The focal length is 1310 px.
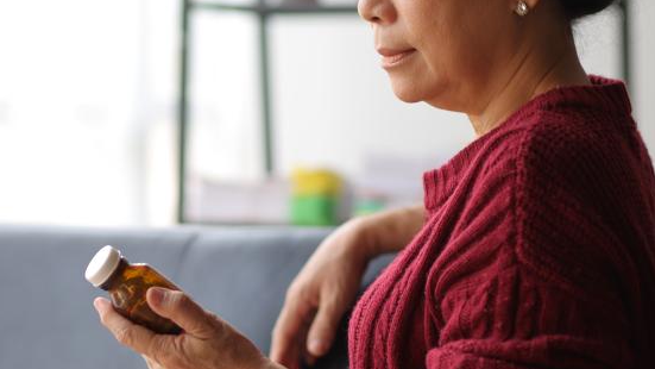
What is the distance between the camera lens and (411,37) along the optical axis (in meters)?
1.24

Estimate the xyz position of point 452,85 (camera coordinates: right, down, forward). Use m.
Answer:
(0.12, -0.09, 1.25)

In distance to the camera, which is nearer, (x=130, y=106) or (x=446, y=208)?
(x=446, y=208)

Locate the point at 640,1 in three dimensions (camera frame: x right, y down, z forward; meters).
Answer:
(0.81, -0.47, 3.45)

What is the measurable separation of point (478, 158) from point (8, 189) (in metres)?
2.24

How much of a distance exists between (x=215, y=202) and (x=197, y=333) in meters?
1.90

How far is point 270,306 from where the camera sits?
5.20 ft

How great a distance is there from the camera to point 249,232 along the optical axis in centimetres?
167

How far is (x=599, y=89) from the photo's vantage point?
1.21 meters

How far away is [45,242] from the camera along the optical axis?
1.69 metres

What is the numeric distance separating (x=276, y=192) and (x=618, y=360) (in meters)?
2.02

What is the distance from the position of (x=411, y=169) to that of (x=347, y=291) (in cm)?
154

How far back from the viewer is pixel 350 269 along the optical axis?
153 cm

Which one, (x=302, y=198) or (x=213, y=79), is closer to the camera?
(x=302, y=198)

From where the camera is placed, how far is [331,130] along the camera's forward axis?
13.0 ft

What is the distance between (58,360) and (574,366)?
0.78 meters

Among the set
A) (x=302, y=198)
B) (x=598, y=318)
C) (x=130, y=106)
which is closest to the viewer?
(x=598, y=318)

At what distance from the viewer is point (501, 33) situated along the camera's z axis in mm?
1221

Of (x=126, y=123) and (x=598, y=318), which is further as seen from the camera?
(x=126, y=123)

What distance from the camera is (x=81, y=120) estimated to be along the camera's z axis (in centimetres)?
343

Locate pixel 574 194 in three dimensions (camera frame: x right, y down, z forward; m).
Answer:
(0.20, 0.01, 1.08)

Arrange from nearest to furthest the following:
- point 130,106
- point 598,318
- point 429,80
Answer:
point 598,318 → point 429,80 → point 130,106

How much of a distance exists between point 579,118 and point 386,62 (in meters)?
0.21
